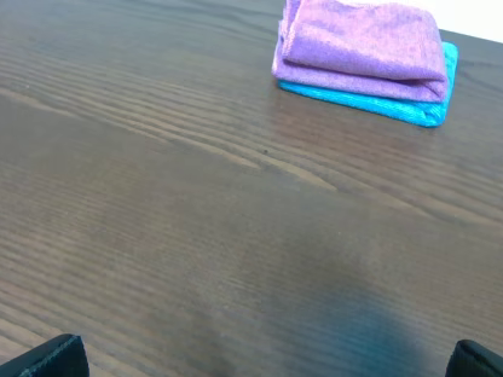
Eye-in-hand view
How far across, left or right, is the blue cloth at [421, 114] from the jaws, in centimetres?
right by 14 cm
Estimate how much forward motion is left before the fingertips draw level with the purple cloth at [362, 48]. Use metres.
0.29 m
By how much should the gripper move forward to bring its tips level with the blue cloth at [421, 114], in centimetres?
29 cm
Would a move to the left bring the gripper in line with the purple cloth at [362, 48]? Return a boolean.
false
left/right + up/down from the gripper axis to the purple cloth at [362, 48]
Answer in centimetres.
right by 8 cm and up by 6 cm
